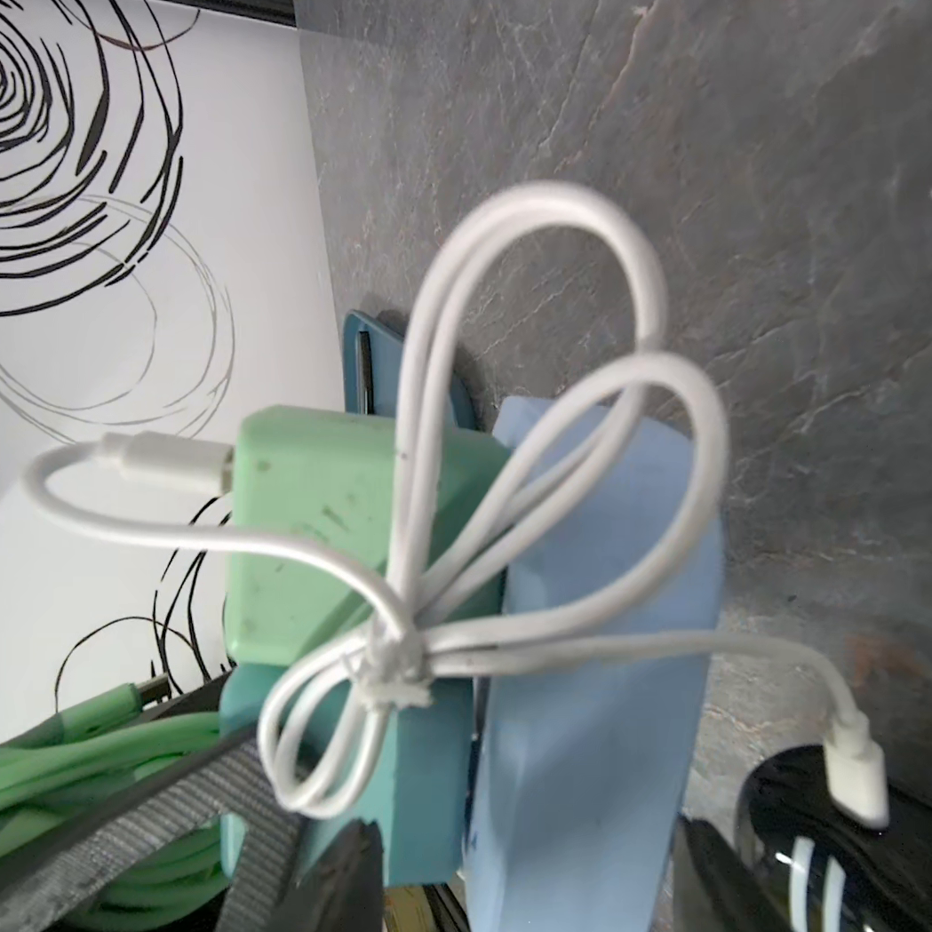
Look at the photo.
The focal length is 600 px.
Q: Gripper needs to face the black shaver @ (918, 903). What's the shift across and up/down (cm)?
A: Right: 7.3 cm, down: 2.4 cm
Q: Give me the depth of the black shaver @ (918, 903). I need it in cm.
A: 11.3 cm
